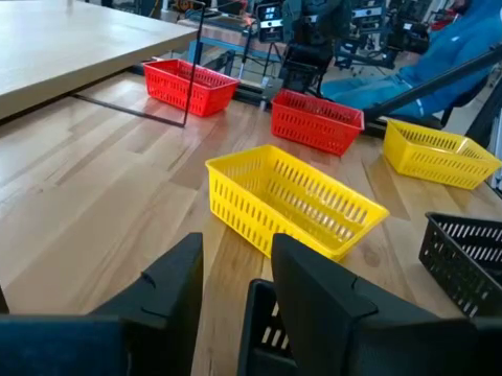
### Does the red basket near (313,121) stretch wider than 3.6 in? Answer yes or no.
yes

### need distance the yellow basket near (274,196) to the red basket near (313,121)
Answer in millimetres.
205 mm

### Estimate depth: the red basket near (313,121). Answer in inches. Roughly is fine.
21 in

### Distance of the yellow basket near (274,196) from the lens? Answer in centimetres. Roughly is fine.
40 cm

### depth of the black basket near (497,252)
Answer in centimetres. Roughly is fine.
37 cm

